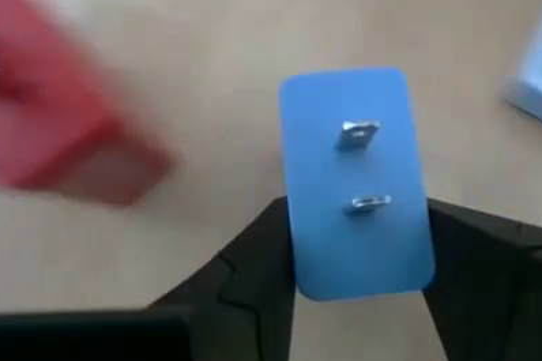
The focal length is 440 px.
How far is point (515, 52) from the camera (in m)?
0.155
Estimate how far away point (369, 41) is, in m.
0.154
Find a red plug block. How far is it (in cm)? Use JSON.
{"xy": [55, 139], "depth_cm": 8.9}
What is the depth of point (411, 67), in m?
0.153
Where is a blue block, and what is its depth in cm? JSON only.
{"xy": [364, 255], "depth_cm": 8.5}
